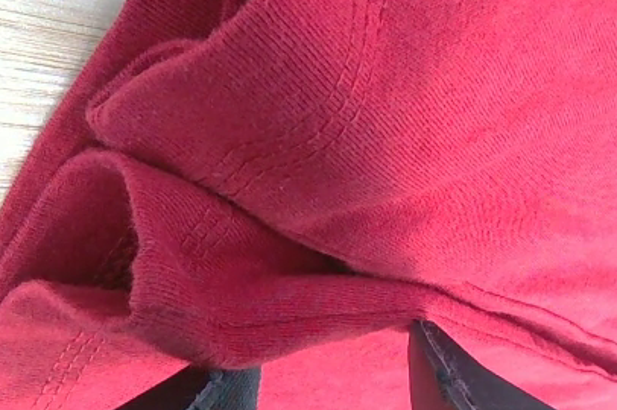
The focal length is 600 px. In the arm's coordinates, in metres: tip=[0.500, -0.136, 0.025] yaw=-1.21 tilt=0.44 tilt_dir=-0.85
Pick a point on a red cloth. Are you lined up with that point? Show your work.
Red cloth: pixel (523, 117)
Spot straight below the gripper: (337, 323)
Error right in the image ≈ 0.046 m
Error up in the image ≈ 0.047 m
Image right, in the arm's axes = (cos(yaw), sin(yaw)) = (cos(-1.21), sin(-1.21)) = (0.353, -0.936)
Image up, in the arm's axes = (-sin(yaw), cos(yaw)) = (0.936, 0.353)
Move = error right · image right + error up · image up = 0.046 · (0.353, -0.936) + 0.047 · (0.936, 0.353) = (0.060, -0.026) m
Target = tip + move = (0.500, -0.136) + (0.060, -0.026) = (0.560, -0.162) m
Length of the move = √(0.060² + (-0.026)²) = 0.065 m
Lined up (within 0.02 m)? 0.065 ≥ 0.02, so no
